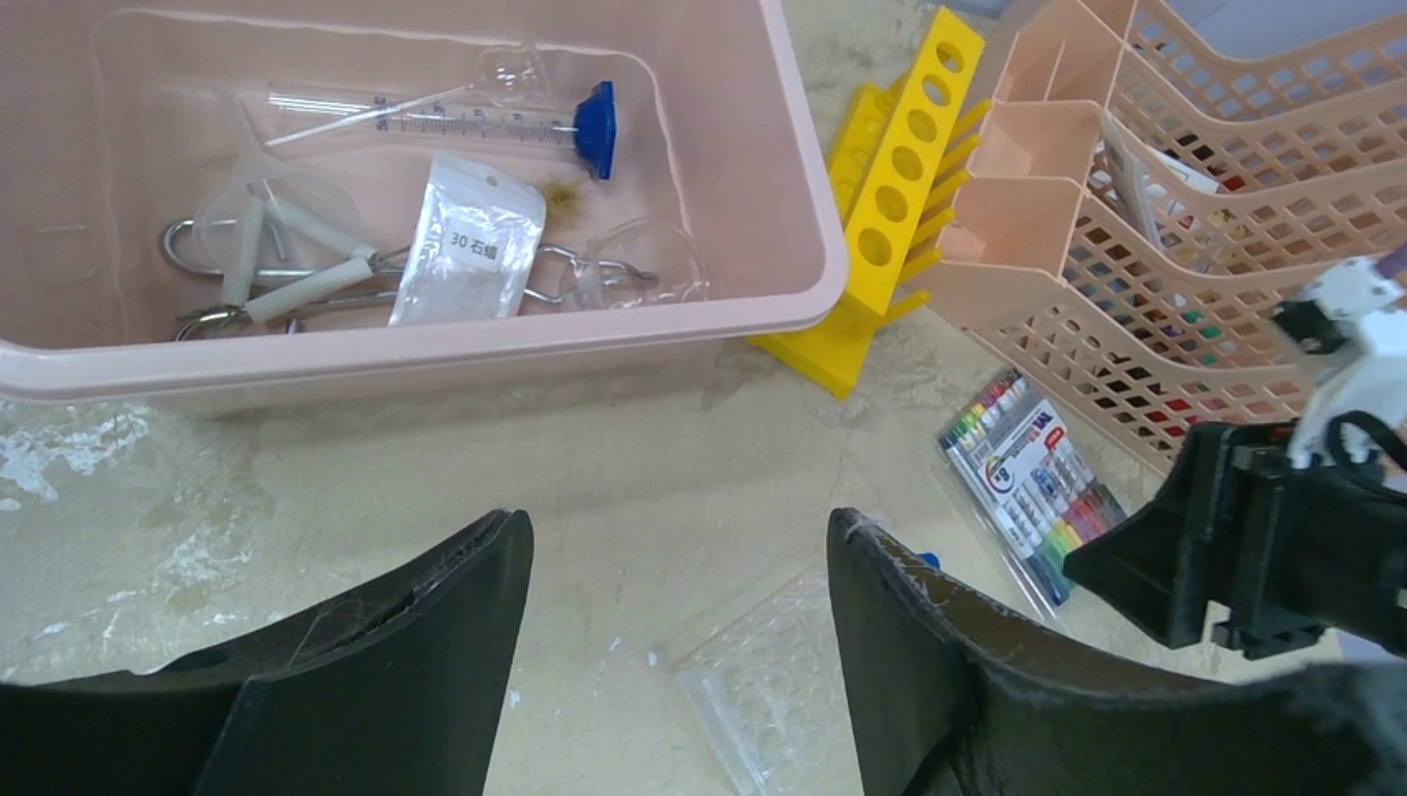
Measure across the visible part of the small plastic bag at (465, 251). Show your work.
Actual size ≈ 5.6 cm
Edge pixels: (415, 238), (529, 269)
Apparent size = √((529 - 415)² + (269 - 238)²) = 118 px
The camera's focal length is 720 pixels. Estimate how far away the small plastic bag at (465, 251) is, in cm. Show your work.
Distance = focal length × actual size / apparent size = 720 × 5.6 / 118 = 34.2 cm
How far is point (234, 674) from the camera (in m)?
0.066
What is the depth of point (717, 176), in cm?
36.2
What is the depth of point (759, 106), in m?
0.323
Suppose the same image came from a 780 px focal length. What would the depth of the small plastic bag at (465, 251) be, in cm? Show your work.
Distance = focal length × actual size / apparent size = 780 × 5.6 / 118 = 37.0 cm
